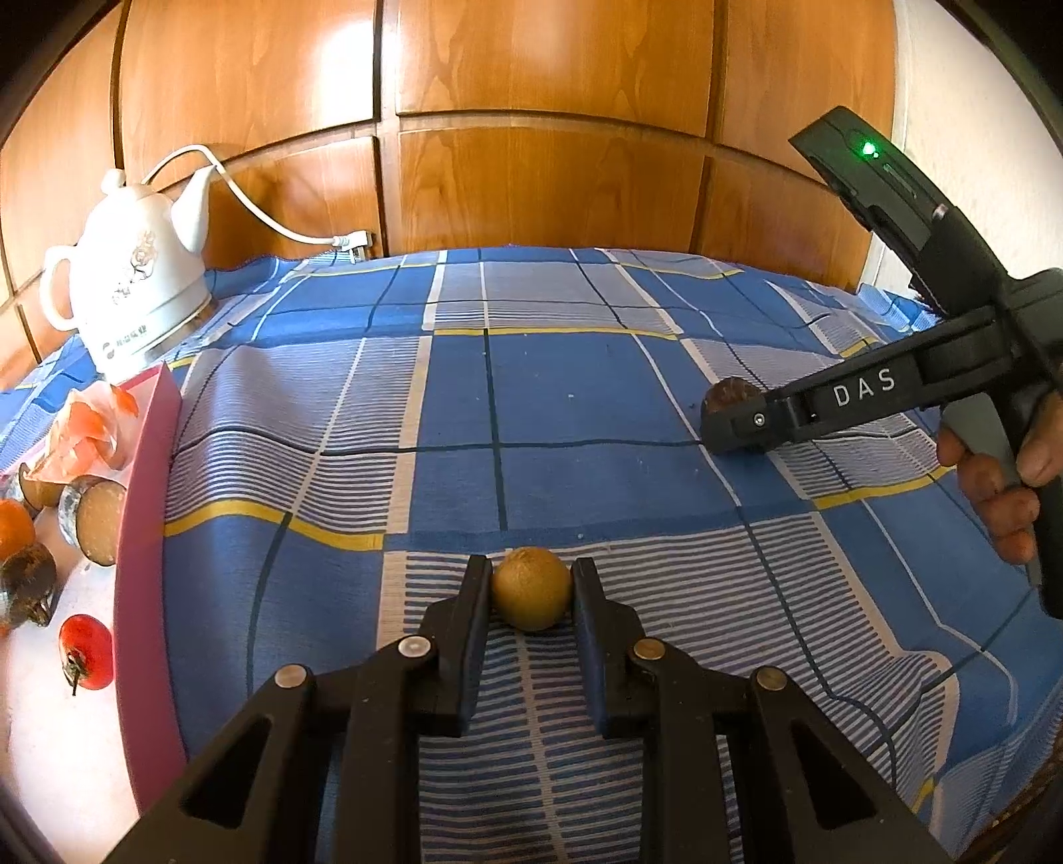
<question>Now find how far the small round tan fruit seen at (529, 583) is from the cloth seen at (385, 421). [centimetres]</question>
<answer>11.2</answer>
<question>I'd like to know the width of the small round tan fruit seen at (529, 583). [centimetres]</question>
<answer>2.2</answer>
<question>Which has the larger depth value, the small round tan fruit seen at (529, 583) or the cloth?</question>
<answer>cloth</answer>
